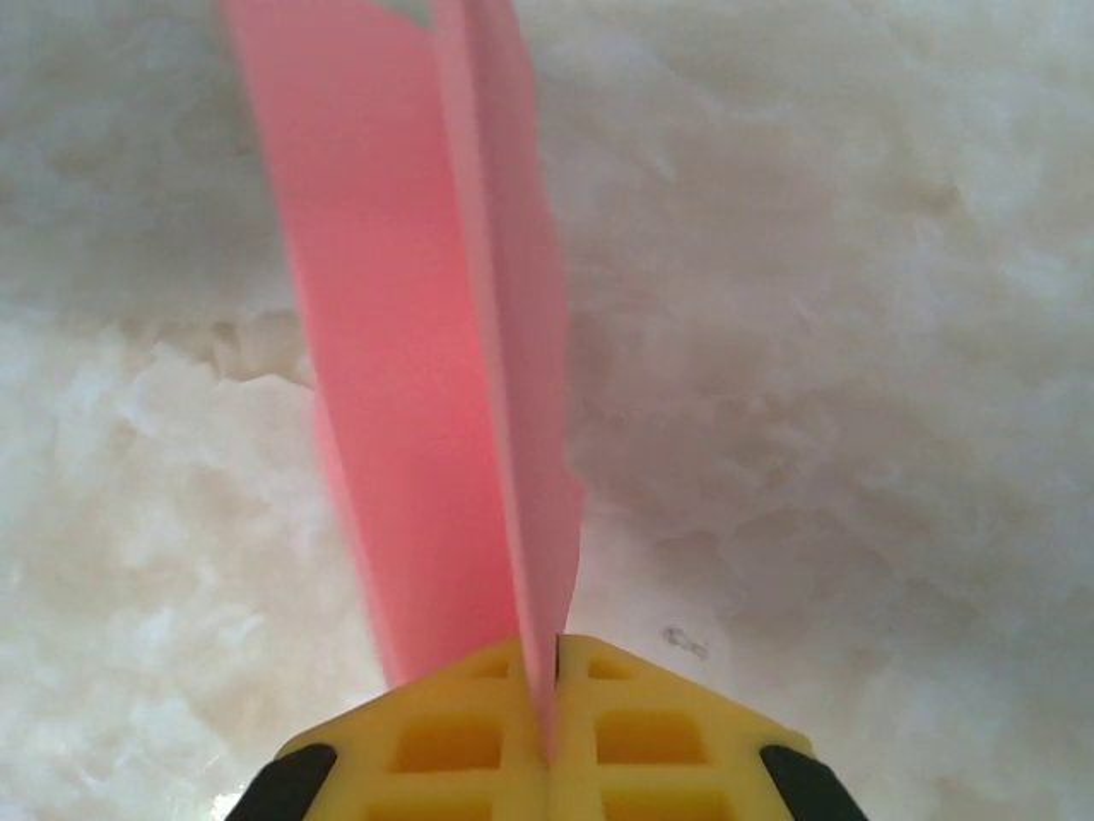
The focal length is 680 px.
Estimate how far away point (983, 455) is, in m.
0.187
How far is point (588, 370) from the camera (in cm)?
20.9
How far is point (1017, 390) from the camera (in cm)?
19.0
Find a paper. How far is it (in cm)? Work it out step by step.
Position in the image: (419, 231)
Edge pixels: (317, 388), (565, 333)
Span in pixels = √((565 − 317)² + (388 − 333)²) = 254 px
Physical span ≈ 8.3 cm
Distance from the camera = focal length × physical span ÷ span in pixels = 680 × 8.3 ÷ 254 = 22.2 cm
